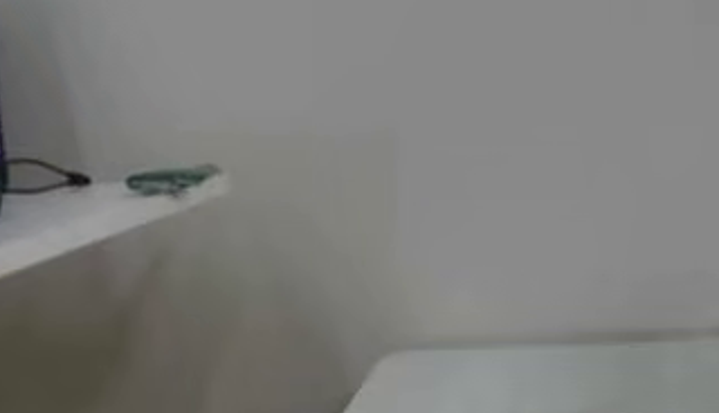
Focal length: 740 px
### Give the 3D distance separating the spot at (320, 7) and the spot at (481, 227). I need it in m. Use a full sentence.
The spot at (481, 227) lies at a distance from the spot at (320, 7) of about 0.26 m.

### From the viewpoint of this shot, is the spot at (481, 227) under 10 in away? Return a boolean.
False

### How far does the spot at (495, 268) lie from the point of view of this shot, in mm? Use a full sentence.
The estimated depth of the spot at (495, 268) from the camera is 730 mm.

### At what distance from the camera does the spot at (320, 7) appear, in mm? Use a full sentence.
From the lens, the spot at (320, 7) is about 731 mm away.

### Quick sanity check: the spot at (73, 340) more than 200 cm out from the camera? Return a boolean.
False

